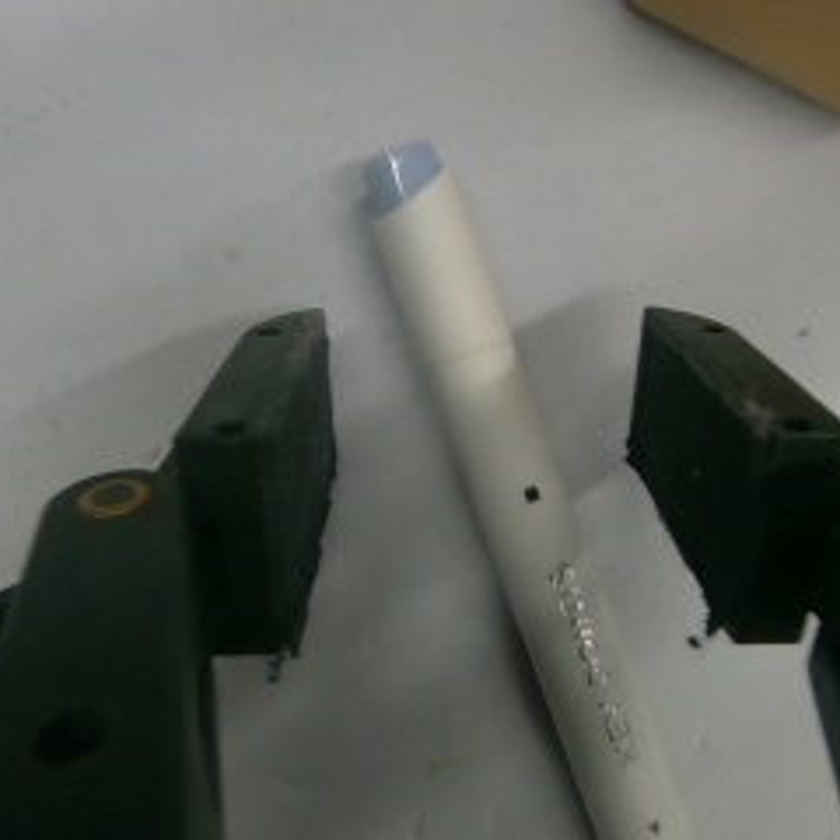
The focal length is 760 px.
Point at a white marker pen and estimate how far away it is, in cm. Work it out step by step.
Pixel: (516, 509)
Endpoints: (476, 517), (561, 486)
Span in the image = sqrt((561 - 476)^2 + (517 - 486)^2) = 90 px
Real span ≈ 1.2 cm
Distance from the camera = focal length * real span / span in the image = 760 * 1.2 / 90 = 10.1 cm
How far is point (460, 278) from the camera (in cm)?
9.9
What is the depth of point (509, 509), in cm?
10.1
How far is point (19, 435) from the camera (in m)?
0.100
